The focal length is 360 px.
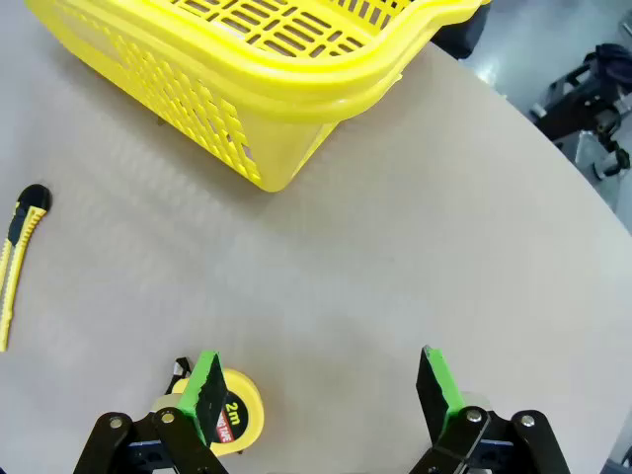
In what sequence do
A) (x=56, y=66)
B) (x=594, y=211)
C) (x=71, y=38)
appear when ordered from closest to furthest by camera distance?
1. (x=71, y=38)
2. (x=56, y=66)
3. (x=594, y=211)

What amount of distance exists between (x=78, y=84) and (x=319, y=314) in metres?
0.303

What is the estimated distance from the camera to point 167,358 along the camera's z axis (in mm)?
232

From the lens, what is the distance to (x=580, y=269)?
294 mm

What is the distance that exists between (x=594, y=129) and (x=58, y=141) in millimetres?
1815

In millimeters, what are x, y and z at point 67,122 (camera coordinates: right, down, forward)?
(-223, -110, 253)

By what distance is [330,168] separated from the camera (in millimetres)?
274

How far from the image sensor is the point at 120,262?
0.787 ft

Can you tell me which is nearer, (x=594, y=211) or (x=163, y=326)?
(x=163, y=326)

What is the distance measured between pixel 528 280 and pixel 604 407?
19.7cm

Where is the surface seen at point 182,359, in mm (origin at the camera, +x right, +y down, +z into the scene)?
(-93, 79, 228)

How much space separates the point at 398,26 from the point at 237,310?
0.210 meters

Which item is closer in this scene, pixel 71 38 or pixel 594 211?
pixel 71 38

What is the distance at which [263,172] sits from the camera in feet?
0.680

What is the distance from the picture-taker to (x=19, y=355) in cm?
21.1

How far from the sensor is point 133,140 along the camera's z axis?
0.847ft

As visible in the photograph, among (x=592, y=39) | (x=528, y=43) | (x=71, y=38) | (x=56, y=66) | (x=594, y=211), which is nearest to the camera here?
(x=71, y=38)

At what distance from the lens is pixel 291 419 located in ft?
0.772

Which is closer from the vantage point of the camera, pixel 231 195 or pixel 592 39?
pixel 231 195

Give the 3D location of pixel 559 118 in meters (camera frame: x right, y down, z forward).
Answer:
(1.118, -0.583, 1.304)

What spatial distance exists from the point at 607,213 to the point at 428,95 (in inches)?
10.02

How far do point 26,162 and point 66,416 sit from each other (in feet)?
0.727

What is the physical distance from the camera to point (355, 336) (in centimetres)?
25.3
